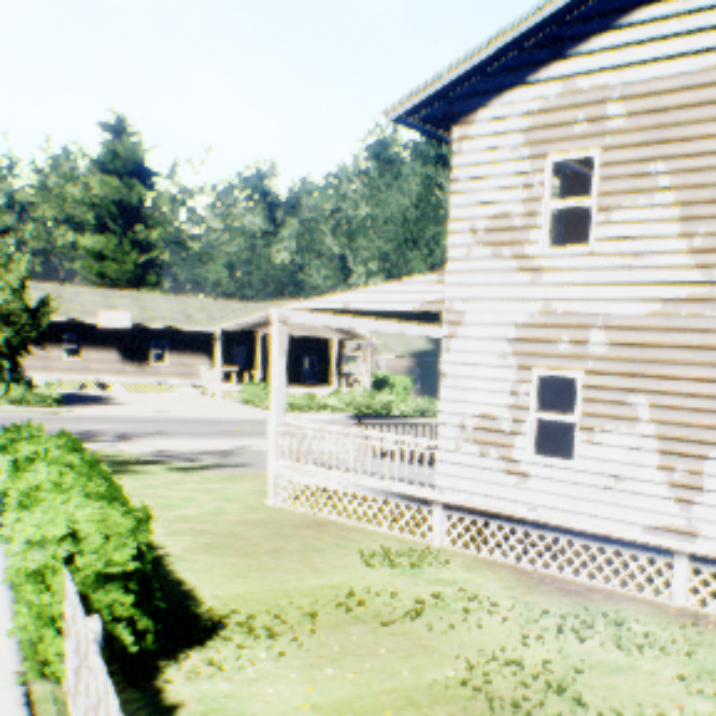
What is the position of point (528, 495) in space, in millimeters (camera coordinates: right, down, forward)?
(2969, 2396, 13337)

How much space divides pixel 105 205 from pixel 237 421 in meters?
34.2

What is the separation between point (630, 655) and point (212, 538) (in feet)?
27.9

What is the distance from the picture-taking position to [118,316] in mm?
53532

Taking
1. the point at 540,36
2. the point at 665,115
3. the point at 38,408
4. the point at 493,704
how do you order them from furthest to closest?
the point at 38,408
the point at 540,36
the point at 665,115
the point at 493,704

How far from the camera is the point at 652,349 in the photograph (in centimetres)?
1175

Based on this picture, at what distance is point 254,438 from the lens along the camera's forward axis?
3201cm

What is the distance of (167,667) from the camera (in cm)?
894

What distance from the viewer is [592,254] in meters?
12.6

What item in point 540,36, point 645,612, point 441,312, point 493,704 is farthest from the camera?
point 441,312

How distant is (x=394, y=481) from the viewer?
16.8 m

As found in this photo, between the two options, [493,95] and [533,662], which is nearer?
[533,662]

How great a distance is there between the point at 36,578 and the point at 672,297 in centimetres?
903

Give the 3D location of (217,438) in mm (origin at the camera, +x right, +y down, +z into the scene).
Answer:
(-5039, 3213, 31527)

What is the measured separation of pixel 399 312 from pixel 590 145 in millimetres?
5213

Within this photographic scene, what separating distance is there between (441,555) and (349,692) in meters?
6.18

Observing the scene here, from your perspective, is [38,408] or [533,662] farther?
[38,408]

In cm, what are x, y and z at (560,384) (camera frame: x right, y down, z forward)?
(457, 59, 1737)

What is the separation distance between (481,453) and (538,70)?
6530 millimetres

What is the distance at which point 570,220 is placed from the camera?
17.1 metres

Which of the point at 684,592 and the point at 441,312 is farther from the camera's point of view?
the point at 441,312

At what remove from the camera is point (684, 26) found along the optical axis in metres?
11.7

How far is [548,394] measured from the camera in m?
17.1
